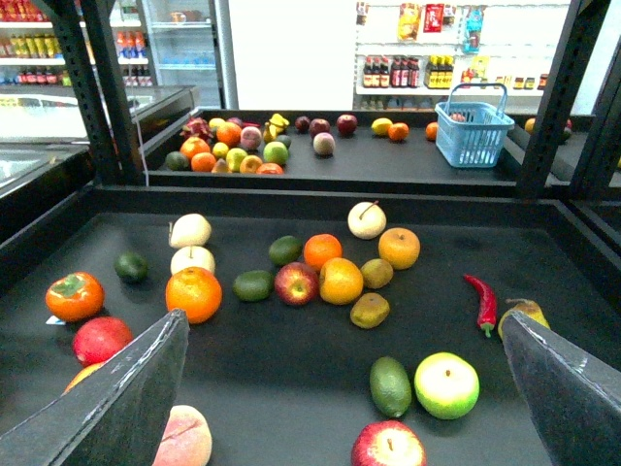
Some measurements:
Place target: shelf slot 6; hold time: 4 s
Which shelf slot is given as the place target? The place target is shelf slot 6.
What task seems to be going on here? It looks like a gripper is being used to pick up or sort fruit and vegetables in a shop display.
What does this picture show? It shows fruit and vegetables scattered in a dark display bin in what looks like a shop, with a gripper's fingers at the lower edges and shelves of bottles and packets behind.
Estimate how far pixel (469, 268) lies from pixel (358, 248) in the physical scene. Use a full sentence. A straight line from pixel (358, 248) to pixel (469, 268) would be 239 mm long.
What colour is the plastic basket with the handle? The basket is light blue.
